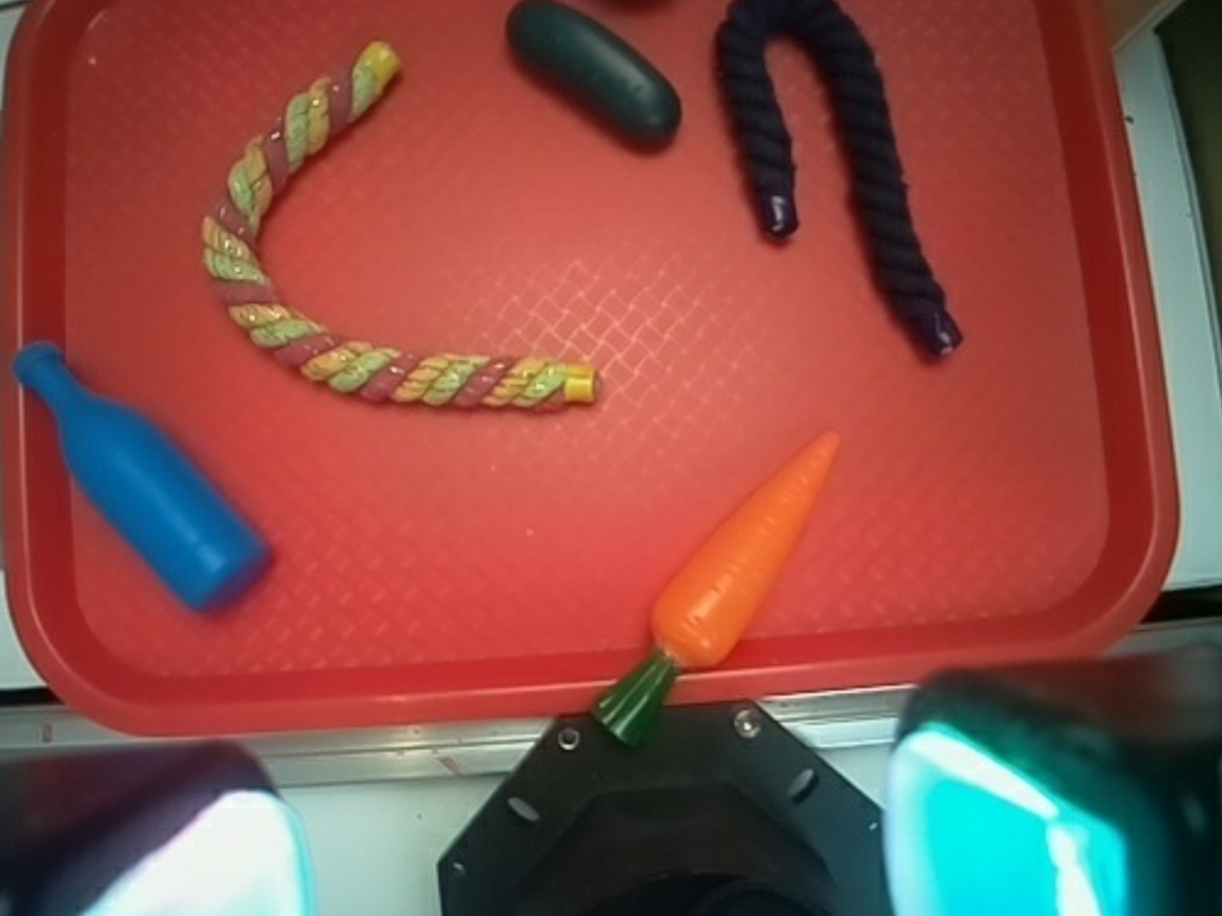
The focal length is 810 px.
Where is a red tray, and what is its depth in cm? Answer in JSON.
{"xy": [79, 645], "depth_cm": 27.7}
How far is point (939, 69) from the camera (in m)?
0.30
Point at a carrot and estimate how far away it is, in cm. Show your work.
Position in the image: (748, 557)
Opposite edges: (617, 736), (827, 435)
Span in pixels = √((827 - 617)² + (736 - 435)²) = 367 px
True span ≈ 12.8 cm
Depth = focal length × true span / span in pixels = 810 × 12.8 / 367 = 28.3 cm
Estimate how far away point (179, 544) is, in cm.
25.4
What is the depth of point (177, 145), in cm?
29.3
